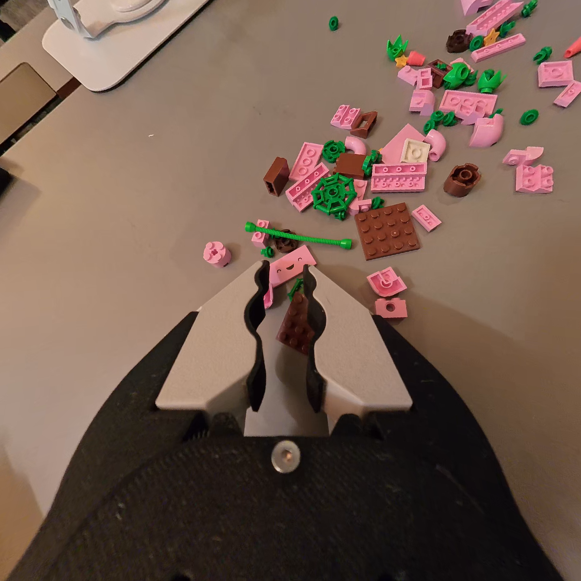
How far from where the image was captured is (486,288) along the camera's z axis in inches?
5.38

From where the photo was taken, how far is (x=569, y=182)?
0.465 feet

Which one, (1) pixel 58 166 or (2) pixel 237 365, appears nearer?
(2) pixel 237 365

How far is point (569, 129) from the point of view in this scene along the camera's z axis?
14.9 centimetres

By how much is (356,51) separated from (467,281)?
203 mm

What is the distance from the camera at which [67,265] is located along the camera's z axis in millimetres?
198

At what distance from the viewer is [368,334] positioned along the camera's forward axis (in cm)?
8.6

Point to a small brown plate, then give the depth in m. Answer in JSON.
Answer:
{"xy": [295, 327], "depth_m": 0.146}

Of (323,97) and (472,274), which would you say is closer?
(472,274)

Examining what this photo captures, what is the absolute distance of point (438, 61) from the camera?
0.172 metres

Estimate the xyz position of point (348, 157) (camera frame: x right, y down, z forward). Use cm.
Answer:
(3.9, -9.0, 16.5)

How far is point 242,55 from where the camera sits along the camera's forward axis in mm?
222

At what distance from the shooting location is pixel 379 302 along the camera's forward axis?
0.453 feet

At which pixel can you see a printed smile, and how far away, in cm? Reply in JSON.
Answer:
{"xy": [291, 266], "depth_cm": 15.9}

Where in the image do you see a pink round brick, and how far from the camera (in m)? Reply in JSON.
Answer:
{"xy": [216, 254], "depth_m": 0.162}

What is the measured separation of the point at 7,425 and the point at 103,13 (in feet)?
1.355

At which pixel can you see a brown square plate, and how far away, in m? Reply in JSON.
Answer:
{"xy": [386, 231], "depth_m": 0.153}

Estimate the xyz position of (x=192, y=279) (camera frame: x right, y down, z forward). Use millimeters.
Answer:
(-70, -8, 174)

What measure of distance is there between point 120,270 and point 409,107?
241mm

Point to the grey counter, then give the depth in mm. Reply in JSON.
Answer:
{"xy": [157, 157], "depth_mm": 210}

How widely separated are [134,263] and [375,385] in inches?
7.54

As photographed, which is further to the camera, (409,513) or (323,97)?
(323,97)

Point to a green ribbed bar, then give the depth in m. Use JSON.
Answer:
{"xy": [298, 237], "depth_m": 0.156}
